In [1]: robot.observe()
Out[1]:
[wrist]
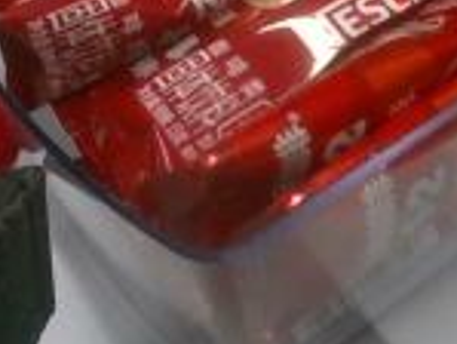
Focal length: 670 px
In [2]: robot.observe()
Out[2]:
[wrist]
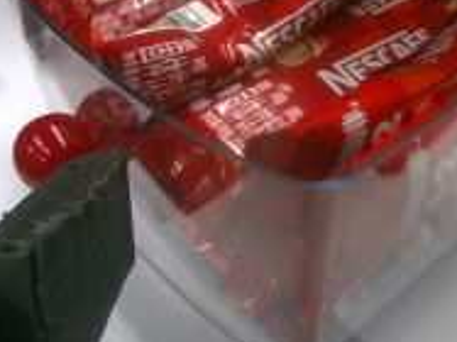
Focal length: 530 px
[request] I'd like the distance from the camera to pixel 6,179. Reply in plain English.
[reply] Looks like 189 millimeters.
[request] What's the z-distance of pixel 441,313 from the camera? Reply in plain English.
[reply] Roughly 143 millimeters from the viewpoint.
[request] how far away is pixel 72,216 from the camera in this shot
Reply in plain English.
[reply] 74 millimeters or so.
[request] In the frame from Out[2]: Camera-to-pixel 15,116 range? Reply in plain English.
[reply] Around 211 millimeters.
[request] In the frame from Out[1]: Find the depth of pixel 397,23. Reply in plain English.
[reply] It's roughly 118 millimeters from the lens.
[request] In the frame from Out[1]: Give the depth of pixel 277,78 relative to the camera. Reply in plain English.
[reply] Somewhere near 112 millimeters.
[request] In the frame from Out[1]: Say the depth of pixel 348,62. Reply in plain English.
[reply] Maybe 92 millimeters.
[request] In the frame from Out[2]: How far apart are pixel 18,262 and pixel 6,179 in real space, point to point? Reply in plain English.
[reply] 134 millimeters or so.
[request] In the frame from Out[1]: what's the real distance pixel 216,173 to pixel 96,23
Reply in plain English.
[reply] Close to 44 millimeters.
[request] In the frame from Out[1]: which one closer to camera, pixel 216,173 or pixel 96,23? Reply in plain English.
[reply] It looks like pixel 216,173 is nearer.
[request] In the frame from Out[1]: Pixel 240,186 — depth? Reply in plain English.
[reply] Estimated at 82 millimeters.
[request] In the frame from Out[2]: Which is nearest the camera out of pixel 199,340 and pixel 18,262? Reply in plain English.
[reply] Pixel 18,262, I think.
